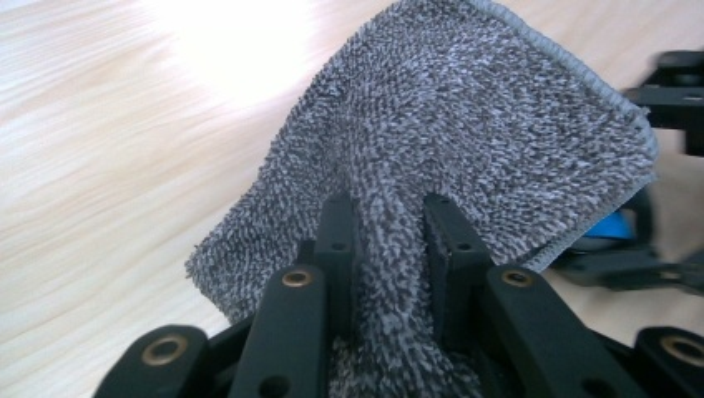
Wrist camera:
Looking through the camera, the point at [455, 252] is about 0.073 m away.
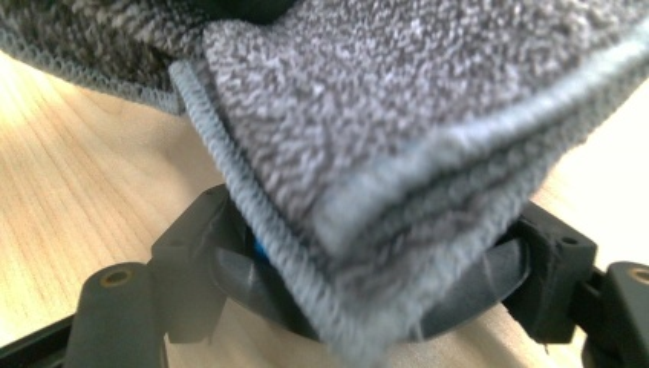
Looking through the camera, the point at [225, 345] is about 0.092 m away.
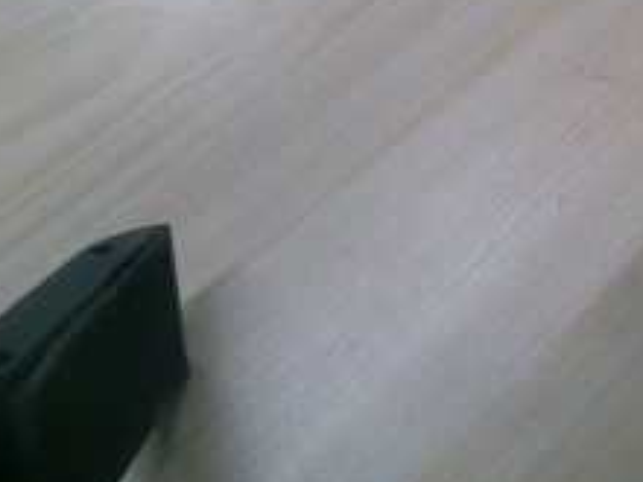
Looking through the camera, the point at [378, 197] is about 0.115 m away.
